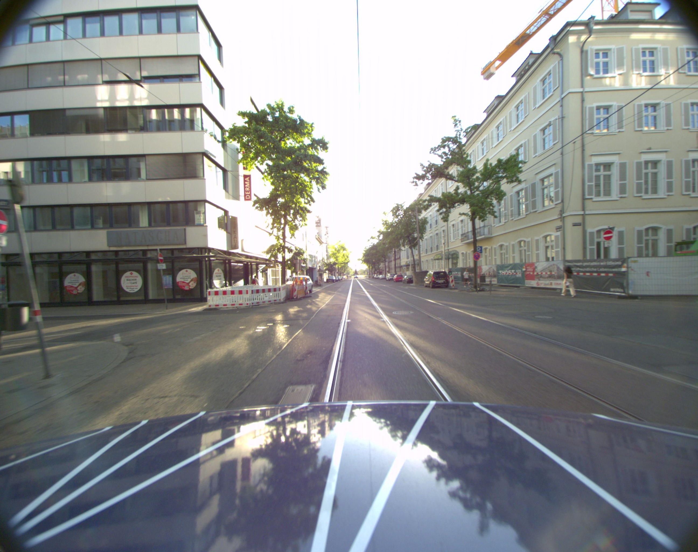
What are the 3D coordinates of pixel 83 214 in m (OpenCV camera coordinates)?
(-17.44, -4.17, 15.99)

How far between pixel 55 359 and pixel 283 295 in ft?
34.0

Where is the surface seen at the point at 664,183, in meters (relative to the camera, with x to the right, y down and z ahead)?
(19.25, -5.84, 15.01)

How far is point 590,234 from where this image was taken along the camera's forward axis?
596 inches

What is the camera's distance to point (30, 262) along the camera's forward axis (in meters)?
14.5

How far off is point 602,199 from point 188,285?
27.0 metres

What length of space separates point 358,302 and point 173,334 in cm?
918

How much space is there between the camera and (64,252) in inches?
623

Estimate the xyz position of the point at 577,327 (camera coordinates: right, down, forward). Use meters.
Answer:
(6.29, 1.36, 6.80)

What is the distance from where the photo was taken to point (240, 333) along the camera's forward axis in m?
7.73

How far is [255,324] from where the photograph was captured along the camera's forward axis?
8.98 metres

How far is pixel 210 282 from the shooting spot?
16.8 meters

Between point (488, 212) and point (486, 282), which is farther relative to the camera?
point (486, 282)

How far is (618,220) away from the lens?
15.1 m

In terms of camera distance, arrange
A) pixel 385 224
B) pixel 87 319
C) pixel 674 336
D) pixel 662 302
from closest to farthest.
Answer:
1. pixel 674 336
2. pixel 662 302
3. pixel 87 319
4. pixel 385 224

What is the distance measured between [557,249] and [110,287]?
3757cm

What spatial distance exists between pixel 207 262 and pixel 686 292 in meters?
25.3

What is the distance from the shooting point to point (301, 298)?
1828 centimetres

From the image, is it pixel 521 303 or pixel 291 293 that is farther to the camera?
pixel 291 293

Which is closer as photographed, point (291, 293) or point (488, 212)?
point (291, 293)

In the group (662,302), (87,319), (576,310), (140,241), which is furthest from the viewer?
(140,241)

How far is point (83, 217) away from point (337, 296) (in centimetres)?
1752

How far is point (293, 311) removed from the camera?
12141 millimetres
